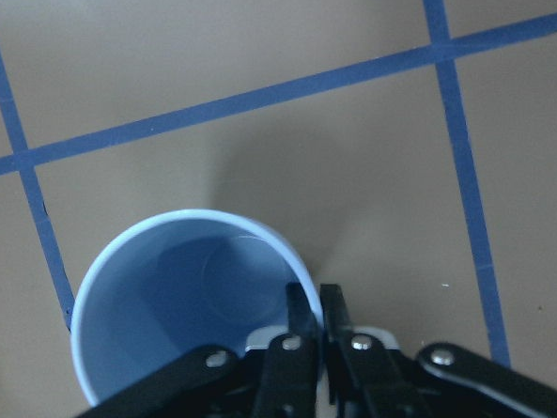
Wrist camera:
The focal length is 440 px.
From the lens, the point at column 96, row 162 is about 248 mm away.
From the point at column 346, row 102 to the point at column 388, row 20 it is 46 mm.
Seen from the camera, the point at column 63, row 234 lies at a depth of 256 mm.
